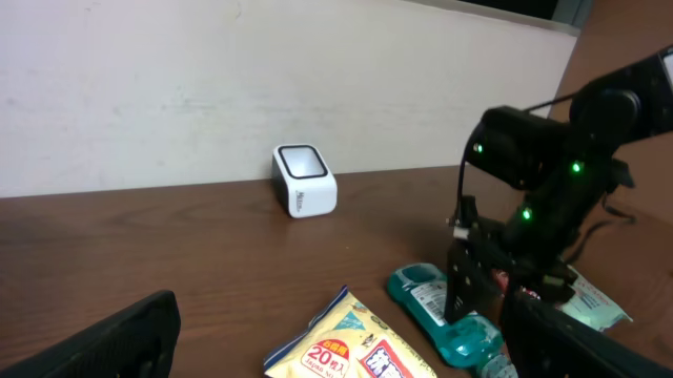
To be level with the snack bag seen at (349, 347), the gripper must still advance 13 cm.
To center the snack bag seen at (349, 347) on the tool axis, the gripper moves 1 cm right and 18 cm down.
